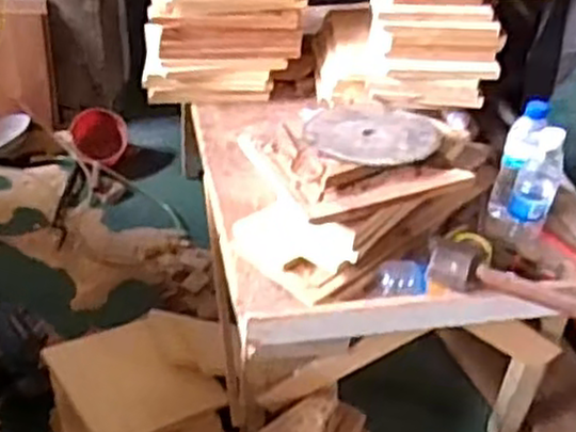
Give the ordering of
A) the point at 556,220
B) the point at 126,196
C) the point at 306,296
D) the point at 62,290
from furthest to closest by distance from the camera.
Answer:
the point at 126,196, the point at 62,290, the point at 556,220, the point at 306,296

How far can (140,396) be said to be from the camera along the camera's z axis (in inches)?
57.71

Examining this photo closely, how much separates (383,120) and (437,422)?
708 mm

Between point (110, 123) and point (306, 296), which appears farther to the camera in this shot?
point (110, 123)

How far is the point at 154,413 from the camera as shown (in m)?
1.460

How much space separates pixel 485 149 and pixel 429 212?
24.6cm

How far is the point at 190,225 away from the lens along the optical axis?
205.1cm

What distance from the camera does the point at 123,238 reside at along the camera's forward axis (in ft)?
6.603

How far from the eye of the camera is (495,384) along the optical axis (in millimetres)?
1701

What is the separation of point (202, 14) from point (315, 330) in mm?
719

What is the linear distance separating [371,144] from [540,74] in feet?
1.541

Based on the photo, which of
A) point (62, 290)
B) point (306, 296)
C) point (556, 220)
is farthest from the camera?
point (62, 290)

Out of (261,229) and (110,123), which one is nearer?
(261,229)

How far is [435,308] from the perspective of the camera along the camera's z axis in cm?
127.1

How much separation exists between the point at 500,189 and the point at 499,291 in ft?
0.847

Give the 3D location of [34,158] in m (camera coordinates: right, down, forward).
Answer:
(-0.726, -0.169, 2.185)

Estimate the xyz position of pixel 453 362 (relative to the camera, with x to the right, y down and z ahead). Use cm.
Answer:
(34.7, 31.7, 174.3)

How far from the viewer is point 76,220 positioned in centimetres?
205.2

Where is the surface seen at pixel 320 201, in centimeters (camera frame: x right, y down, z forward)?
(4.6, -2.1, 125.0)

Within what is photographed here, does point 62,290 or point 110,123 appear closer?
point 62,290

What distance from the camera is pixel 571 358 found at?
1702 mm

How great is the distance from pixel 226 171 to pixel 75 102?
3.285 feet

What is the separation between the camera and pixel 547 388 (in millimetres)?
1686
